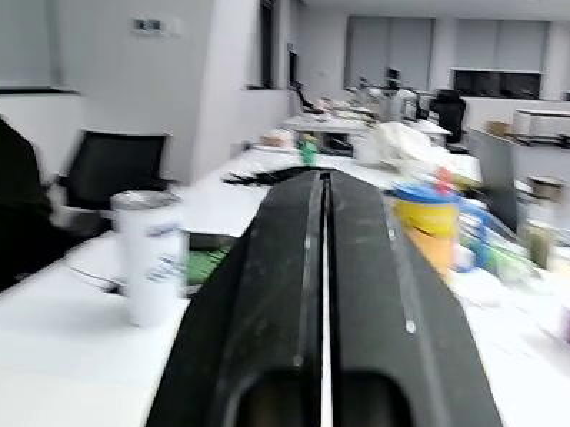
What is the length of the white can at (146, 216) at its widest or tallest, whichever is longer? Measure in centimetres.
17.5 centimetres
Camera distance of the white can at (146, 216)? Measure in centimetres.
55.6 centimetres
